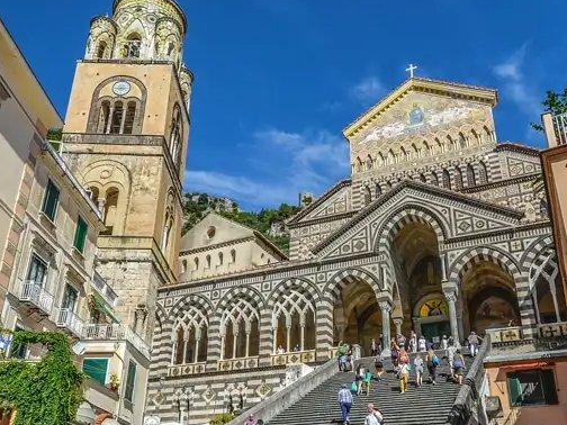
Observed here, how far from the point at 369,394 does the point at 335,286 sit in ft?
35.3

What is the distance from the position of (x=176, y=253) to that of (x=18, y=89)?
2187 centimetres

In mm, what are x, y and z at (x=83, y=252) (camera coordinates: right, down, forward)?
(-7374, 1457, 22400)

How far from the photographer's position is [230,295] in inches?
1228

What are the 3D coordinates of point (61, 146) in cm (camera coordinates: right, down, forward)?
(-1329, -399, 3608)

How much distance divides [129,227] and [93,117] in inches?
337

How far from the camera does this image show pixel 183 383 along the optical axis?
29.8 metres

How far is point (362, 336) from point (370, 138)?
13.7 meters

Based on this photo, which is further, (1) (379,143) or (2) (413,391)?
(1) (379,143)

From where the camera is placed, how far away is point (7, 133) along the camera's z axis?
55.9ft

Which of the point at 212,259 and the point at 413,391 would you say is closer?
the point at 413,391

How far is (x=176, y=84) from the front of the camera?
130 ft

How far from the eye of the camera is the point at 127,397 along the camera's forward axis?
24.0m

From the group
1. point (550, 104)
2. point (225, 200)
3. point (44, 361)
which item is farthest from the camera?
point (225, 200)

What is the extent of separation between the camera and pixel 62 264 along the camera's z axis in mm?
20265

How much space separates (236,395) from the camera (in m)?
28.3

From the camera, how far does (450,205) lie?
90.5 feet

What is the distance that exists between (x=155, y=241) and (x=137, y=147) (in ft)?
19.8

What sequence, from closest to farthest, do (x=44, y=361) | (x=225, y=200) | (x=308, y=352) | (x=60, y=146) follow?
(x=44, y=361), (x=308, y=352), (x=60, y=146), (x=225, y=200)

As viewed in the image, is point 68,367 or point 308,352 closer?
point 68,367

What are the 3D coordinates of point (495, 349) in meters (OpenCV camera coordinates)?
(8.01, 5.15, 22.09)

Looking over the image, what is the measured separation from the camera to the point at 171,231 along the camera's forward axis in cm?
3757

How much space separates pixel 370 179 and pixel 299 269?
1014cm
